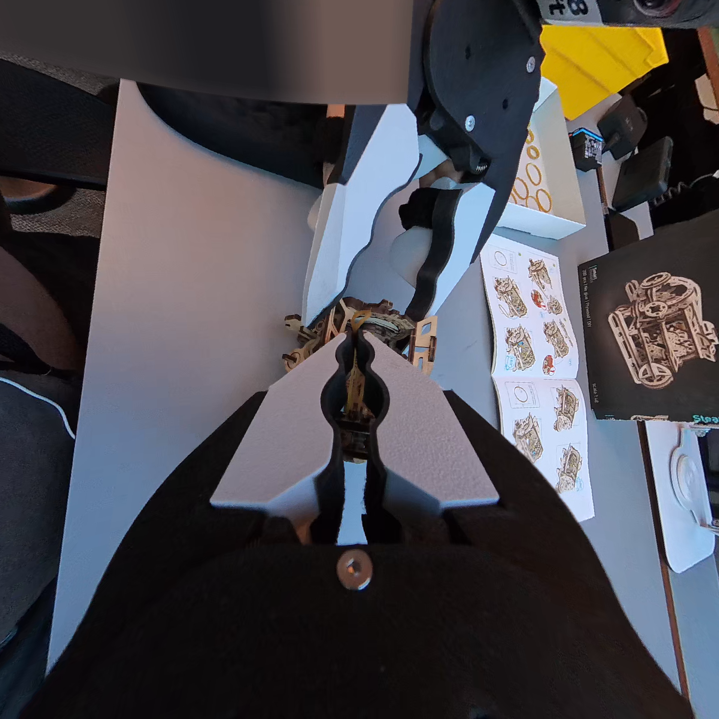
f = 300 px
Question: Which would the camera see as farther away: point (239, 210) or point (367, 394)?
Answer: Point (239, 210), I'd say.

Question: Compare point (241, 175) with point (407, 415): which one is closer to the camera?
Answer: Should be point (407, 415).

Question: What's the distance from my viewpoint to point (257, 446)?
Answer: Around 77 millimeters.

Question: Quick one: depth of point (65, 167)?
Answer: Somewhere near 247 millimeters.

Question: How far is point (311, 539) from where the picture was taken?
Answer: The depth is 186 millimeters.

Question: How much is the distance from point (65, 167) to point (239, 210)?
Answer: Best guess: 176 millimeters.

